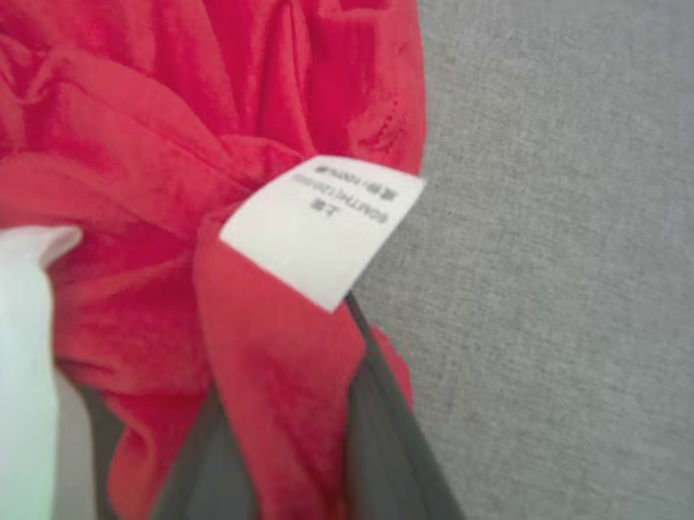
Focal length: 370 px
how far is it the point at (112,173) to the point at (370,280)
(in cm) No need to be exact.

7 centimeters

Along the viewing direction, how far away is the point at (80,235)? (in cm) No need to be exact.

8 centimeters

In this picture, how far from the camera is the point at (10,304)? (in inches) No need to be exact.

3 inches

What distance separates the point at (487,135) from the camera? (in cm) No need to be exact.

13 centimeters

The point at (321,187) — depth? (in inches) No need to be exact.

3 inches

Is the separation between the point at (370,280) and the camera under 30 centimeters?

yes

